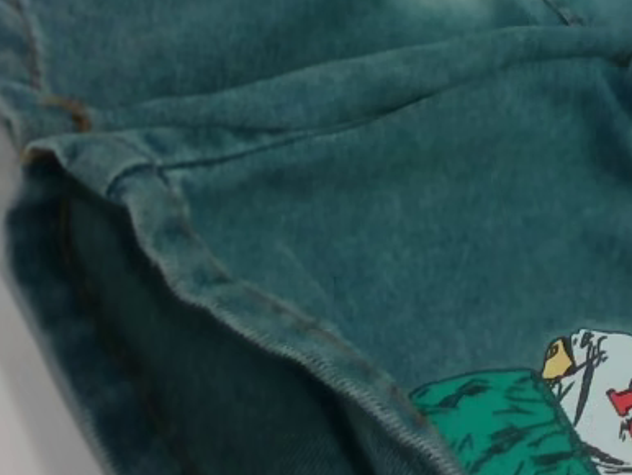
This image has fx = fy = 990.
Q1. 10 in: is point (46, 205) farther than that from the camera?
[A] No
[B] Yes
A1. A

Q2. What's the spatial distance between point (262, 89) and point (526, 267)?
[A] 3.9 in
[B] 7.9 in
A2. A

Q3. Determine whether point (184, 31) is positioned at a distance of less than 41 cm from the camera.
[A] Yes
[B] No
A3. A

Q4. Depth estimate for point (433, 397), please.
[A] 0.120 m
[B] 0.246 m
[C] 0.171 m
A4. B

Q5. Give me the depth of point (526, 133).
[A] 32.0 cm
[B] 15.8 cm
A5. A

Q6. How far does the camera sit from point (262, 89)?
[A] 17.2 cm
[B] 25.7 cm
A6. B

